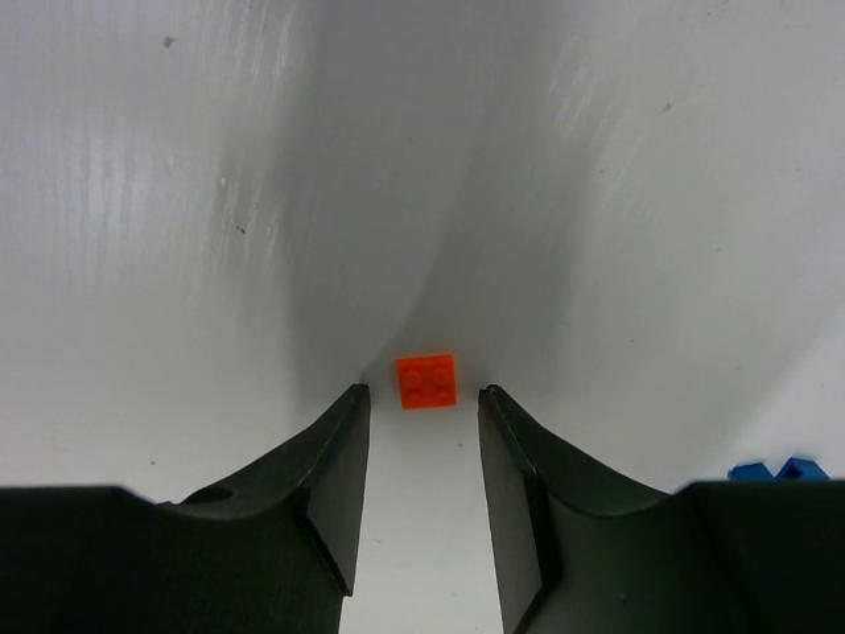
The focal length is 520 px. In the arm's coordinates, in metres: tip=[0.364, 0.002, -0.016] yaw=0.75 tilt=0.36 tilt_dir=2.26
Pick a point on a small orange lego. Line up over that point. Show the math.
Small orange lego: at (427, 377)
Going straight down, the gripper lands at: (422, 397)
Error right in the picture ≈ 0.001 m
Error up in the picture ≈ 0.006 m
Picture right, in the arm's axes = (cos(yaw), sin(yaw)) = (cos(0.75), sin(0.75)) = (0.732, 0.682)
Picture up, in the arm's axes = (-sin(yaw), cos(yaw)) = (-0.682, 0.732)
Move = error right × picture right + error up × picture up = 0.001 × (0.732, 0.682) + 0.006 × (-0.682, 0.732) = (-0.003, 0.005) m
Target = tip + move = (0.364, 0.002) + (-0.003, 0.005) = (0.361, 0.007) m
Length of the move = √((-0.003)² + 0.005²) = 0.006 m
Lined up before the move (within 0.02 m)? 0.006 < 0.02, so yes
